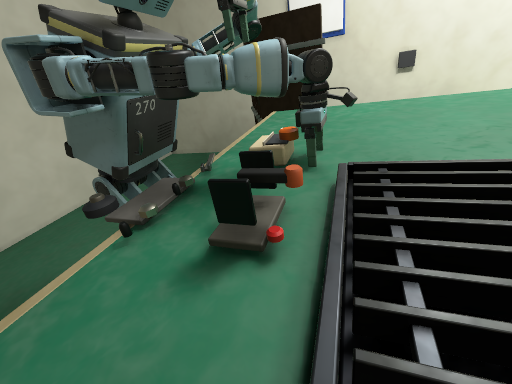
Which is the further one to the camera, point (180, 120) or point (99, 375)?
point (180, 120)

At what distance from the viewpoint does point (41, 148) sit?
2400 mm

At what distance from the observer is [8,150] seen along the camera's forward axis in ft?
7.12

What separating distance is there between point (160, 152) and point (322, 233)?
847 mm

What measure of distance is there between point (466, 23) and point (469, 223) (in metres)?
3.08

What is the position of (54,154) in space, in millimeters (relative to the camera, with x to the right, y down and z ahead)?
(-2084, -388, 2507)

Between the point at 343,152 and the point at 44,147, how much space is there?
2.96 m

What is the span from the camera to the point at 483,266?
243 mm

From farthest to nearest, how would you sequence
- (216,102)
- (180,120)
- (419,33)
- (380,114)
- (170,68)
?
(180,120) > (216,102) > (419,33) > (380,114) > (170,68)

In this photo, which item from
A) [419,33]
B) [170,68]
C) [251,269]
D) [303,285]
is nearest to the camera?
[303,285]

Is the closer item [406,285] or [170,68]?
[406,285]

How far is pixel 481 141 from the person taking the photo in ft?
1.91

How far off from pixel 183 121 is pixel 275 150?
138.11 inches

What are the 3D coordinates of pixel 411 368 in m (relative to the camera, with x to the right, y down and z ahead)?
(0.102, 0.116, 0.159)

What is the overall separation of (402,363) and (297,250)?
19.1 centimetres

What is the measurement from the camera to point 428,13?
230.8 centimetres

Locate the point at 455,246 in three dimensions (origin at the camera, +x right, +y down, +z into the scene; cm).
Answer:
(20.1, 5.5, 24.4)

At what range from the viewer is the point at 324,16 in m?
2.54

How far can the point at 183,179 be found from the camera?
56.4 cm

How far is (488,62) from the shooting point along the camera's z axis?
233.4 centimetres

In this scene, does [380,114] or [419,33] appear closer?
[380,114]

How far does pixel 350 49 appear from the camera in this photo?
2.64 meters

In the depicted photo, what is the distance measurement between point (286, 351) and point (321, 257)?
13.1cm
